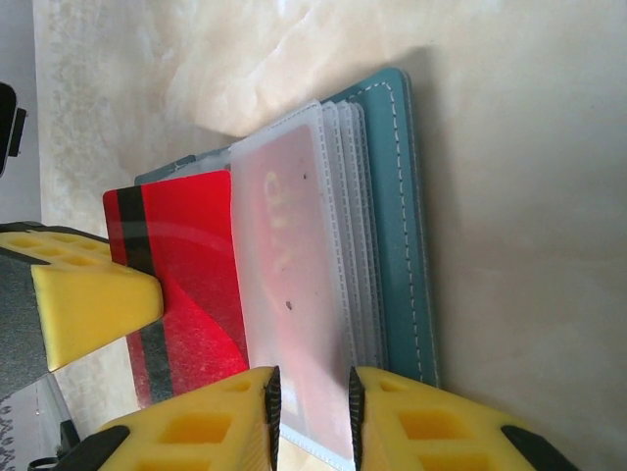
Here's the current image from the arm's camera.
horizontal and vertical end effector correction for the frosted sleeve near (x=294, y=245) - 6 mm to the left and 26 mm up
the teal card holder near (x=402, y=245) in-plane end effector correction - 20 mm to the right and 32 mm up
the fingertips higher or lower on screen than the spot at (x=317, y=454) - higher
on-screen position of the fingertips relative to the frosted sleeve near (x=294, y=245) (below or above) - below
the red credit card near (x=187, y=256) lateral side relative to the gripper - left
